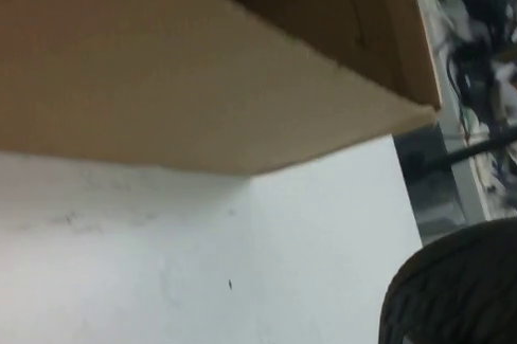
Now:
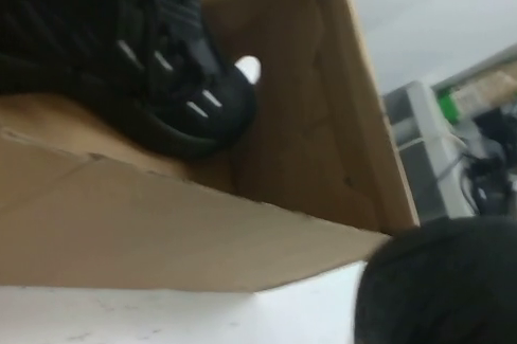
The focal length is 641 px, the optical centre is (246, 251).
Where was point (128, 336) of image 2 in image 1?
[120, 219]
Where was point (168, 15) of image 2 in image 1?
out of view
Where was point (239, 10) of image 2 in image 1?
out of view
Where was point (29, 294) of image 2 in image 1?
[2, 167]
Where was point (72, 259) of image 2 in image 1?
[57, 121]
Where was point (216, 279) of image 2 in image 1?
[216, 157]
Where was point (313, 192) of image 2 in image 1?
hidden
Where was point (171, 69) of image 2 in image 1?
out of view
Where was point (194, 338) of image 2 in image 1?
[191, 224]
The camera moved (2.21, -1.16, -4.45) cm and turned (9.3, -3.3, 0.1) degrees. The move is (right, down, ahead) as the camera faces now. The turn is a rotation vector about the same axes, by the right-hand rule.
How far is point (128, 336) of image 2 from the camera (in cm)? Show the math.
Same point in image 1: (120, 219)
Lens distortion: small
With the camera's turn undone = (120, 219) rotated by (-9.3, 3.3, -0.1) degrees = (158, 323)
Parallax in x = 158 - 128 = 30 px
Pixels from centre = 158 - 246 = -88 px
Depth = (focal length * move right - pixels from centre * move ahead) / parallax = (641 * 2.21 - (-88) * (-4.45)) / 30 = (1416.61 - 391.6) / 30 = 1025.01 / 30 = 34.2 cm
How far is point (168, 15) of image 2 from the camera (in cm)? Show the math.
Same point in image 1: out of view, so can't triangulate
Depth by eye ≈ 32.3 cm
